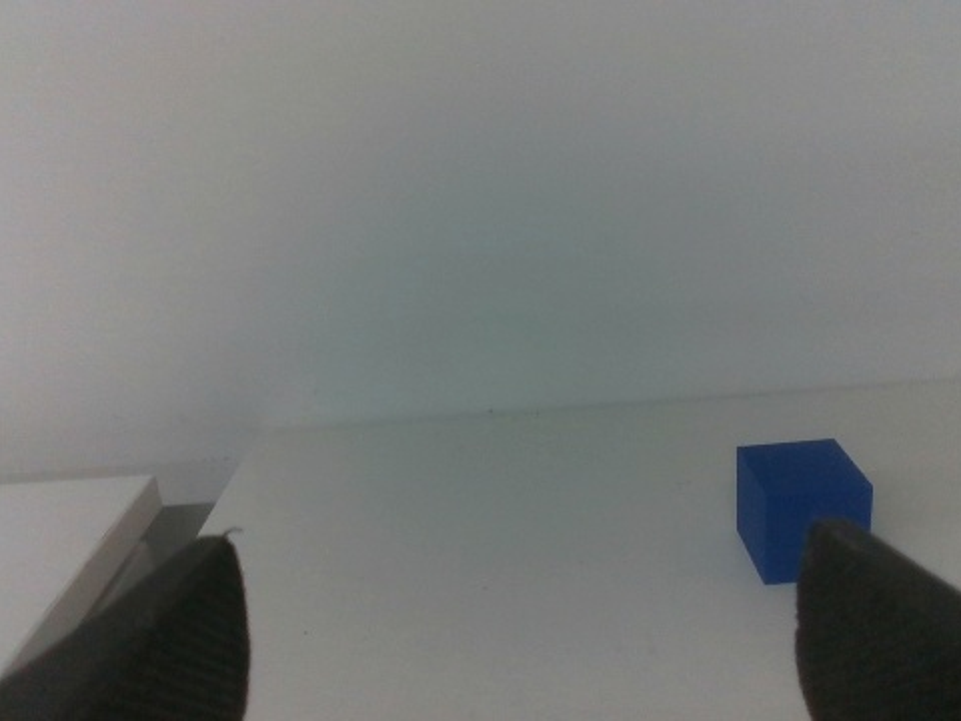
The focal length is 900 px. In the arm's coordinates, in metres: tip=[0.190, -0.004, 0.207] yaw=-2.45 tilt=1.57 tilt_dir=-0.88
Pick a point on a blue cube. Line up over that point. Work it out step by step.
Blue cube: pixel (801, 481)
Going straight down, the gripper lands: below the image
Offset right in the image ≈ 0.134 m
Offset up in the image ≈ 0.285 m
Image right, in the arm's axes = (cos(yaw), sin(yaw)) = (cos(-2.45), sin(-2.45)) = (-0.770, -0.638)
Image up, in the arm's axes = (-sin(yaw), cos(yaw)) = (0.638, -0.770)
Move = offset right · image right + offset up · image up = 0.134 · (-0.770, -0.638) + 0.285 · (0.638, -0.770) = (0.079, -0.305) m
Target = tip + move = (0.190, -0.004) + (0.079, -0.305) = (0.269, -0.309) m
Length of the move = √(0.079² + (-0.305)²) = 0.315 m
Lined up before moving (within 0.02 m)? 0.315 ≥ 0.02, so no
